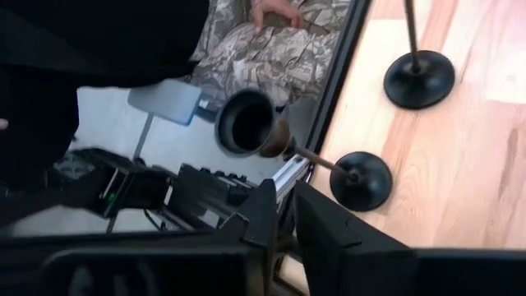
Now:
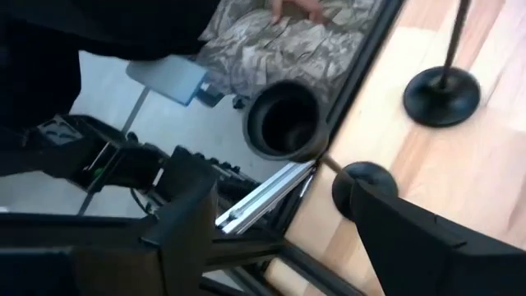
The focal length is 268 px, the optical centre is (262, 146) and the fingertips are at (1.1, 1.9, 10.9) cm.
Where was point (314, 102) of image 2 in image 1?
[269, 105]
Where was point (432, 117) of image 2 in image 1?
[413, 100]
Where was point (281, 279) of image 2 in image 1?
[294, 274]
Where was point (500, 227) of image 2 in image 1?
[491, 196]
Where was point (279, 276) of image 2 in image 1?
[292, 272]
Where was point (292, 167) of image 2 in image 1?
[289, 167]
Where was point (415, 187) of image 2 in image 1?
[406, 169]
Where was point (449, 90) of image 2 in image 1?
[423, 72]
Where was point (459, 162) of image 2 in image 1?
[445, 139]
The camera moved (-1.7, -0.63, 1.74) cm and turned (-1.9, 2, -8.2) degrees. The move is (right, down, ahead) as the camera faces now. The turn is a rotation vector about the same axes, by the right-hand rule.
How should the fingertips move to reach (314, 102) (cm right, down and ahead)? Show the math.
Same point in image 1: (269, 105)
Lens distortion: small
Without the rotation = (269, 105) rotated by (1.9, -2, 8.2) degrees = (266, 97)
Parallax in x = 266 − 314 = -48 px
Pixels from centre = 266 − 262 = 4 px
Depth = (focal length × move right − pixels from centre × move ahead) / parallax = (268 × (-1.7) − 4 × 1.74) / (-48) = (-455.6 − 6.96) / (-48) = -462.56 / (-48) = 9.6 cm
Right of the camera = (x − centre x) × depth / focal length = (314 − 262) × 9.6 / 268 = 1.9 cm
Down from the camera = (y − centre y) × depth / focal length = (102 − 146) × 9.6 / 268 = -1.6 cm
From the fingertips = (right, down, depth) − fingertips = (1.9, -1.6, 9.6) − (1.1, 1.9, 10.9) = (0.8, -3.5, -1.3) cm
Would the fingertips close on that exact spot? no
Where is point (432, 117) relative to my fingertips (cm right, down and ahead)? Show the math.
Same point in image 1: (413, 100)
Lens distortion: small
Without the rotation = (413, 100) rotated by (1.9, -2, 8.2) degrees = (407, 113)
Parallax in x = 407 − 432 = -25 px
Pixels from centre = 407 − 262 = 145 px
Depth = (focal length × move right − pixels from centre × move ahead) / parallax = (268 × (-1.7) − 145 × 1.74) / (-25) = (-455.6 − 252.3) / (-25) = -707.9 / (-25) = 28.3 cm
Right of the camera ≈ 18.2 cm
Down from the camera ≈ -3.1 cm
From the fingertips = (right, down, depth) − fingertips = (18.2, -3.1, 28.3) − (1.1, 1.9, 10.9) = (17.1, -5.0, 17.4) cm
Would the fingertips close on that exact spot? no
